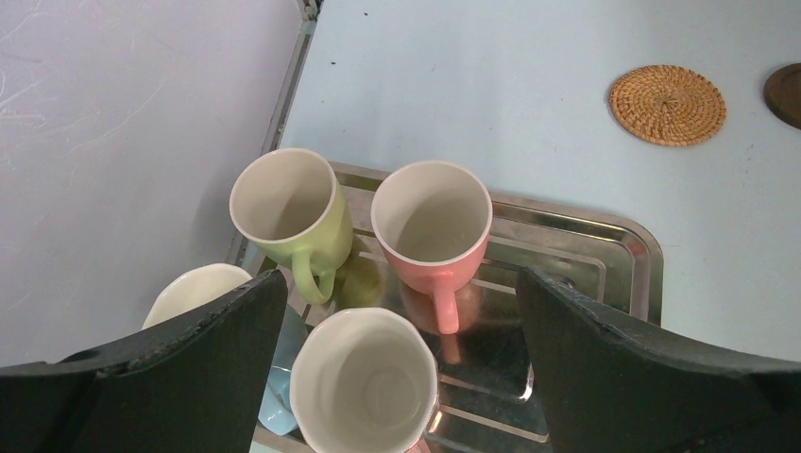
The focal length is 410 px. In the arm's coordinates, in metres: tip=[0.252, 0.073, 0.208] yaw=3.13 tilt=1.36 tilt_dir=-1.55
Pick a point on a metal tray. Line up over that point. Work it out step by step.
Metal tray: at (605, 237)
Going straight down, the gripper lands at: (423, 334)
Gap right in the picture ~ 0.152 m
Gap up in the picture ~ 0.106 m
Picture right, in the arm's axes = (cos(yaw), sin(yaw)) = (cos(3.13), sin(3.13)) = (-1.000, 0.012)
Picture up, in the arm's axes = (-sin(yaw), cos(yaw)) = (-0.012, -1.000)
Move = gap right * picture right + gap up * picture up = 0.152 * (-1.000, 0.012) + 0.106 * (-0.012, -1.000) = (-0.153, -0.104) m
Goal = tip + move = (0.252, 0.073) + (-0.153, -0.104) = (0.099, -0.031) m
Length of the move = sqrt((-0.153)**2 + (-0.104)**2) = 0.185 m
Lined up before the move (within 0.02 m)? 0.185 >= 0.02, so no
